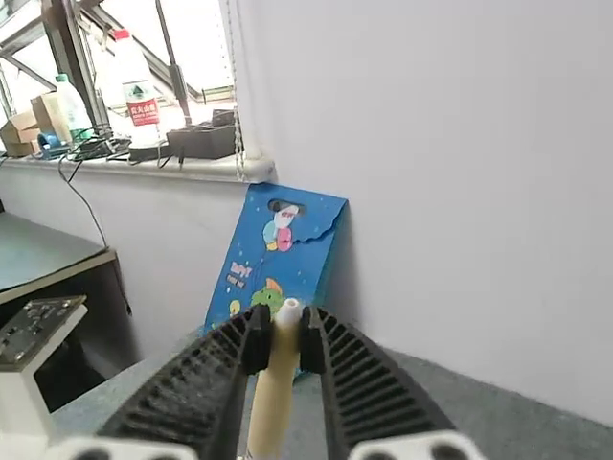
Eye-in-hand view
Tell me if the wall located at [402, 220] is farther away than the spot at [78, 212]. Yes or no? no
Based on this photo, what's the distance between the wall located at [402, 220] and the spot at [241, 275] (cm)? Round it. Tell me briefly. Approximately 26 centimeters.
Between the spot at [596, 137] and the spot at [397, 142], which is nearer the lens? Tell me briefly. The spot at [596, 137] sits closer.
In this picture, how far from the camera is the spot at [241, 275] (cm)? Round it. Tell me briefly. Roughly 65 centimeters from the viewpoint.
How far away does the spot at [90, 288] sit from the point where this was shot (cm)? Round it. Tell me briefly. It's 139 centimeters away.
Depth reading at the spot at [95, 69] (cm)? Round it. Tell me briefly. That's 146 centimeters.
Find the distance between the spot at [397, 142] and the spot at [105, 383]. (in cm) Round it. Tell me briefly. It's about 54 centimeters.
